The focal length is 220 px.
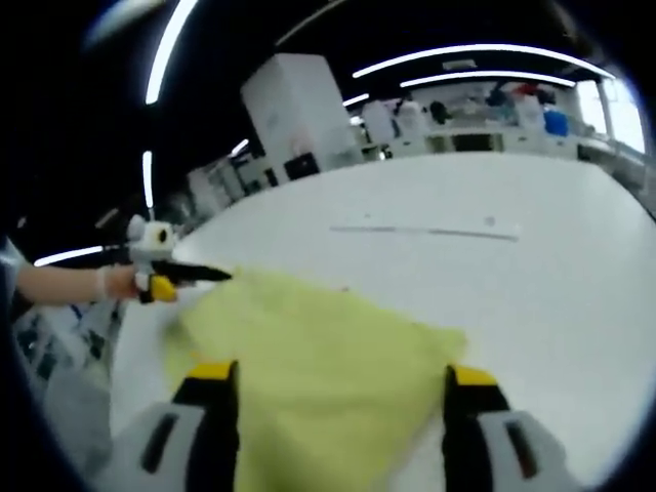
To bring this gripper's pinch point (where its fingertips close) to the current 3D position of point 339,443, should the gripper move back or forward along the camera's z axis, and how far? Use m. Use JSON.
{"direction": "back", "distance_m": 0.028}

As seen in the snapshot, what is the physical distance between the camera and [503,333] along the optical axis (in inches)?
4.79

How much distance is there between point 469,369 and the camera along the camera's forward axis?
87mm

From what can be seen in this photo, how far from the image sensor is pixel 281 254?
37.4cm

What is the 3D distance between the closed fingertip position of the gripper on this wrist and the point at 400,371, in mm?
36

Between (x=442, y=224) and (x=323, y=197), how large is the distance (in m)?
0.413

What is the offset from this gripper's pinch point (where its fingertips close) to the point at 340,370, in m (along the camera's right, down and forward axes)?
(-0.009, 0.024, 0.019)

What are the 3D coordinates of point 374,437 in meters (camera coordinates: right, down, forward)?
(0.022, 0.105, 0.098)

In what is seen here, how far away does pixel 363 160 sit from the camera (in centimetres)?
295.5

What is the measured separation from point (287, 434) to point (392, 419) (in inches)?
2.85

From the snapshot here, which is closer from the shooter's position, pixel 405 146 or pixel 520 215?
pixel 520 215

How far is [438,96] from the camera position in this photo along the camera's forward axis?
3.866 m

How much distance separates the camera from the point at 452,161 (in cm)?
54.4

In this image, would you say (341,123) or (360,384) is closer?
(360,384)

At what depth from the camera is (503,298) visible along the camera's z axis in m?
0.145

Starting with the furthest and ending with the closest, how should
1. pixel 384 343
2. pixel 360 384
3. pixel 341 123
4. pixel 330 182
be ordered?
1. pixel 341 123
2. pixel 330 182
3. pixel 384 343
4. pixel 360 384

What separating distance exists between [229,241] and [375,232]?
491 mm

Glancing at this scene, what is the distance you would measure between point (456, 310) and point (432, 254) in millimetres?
88

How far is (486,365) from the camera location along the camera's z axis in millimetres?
110

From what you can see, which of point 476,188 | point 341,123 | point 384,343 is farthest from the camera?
point 341,123

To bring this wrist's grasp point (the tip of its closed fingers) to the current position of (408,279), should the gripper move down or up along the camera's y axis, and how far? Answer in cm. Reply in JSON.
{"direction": "up", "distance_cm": 4.0}

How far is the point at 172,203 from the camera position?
13.411 feet

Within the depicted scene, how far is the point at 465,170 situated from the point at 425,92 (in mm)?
5881

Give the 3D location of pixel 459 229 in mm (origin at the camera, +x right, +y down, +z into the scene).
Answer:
(162, -47, 251)

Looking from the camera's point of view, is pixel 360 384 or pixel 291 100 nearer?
pixel 360 384

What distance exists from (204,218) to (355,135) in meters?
4.406

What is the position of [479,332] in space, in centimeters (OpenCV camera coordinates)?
(10.8, 5.2, 13.3)
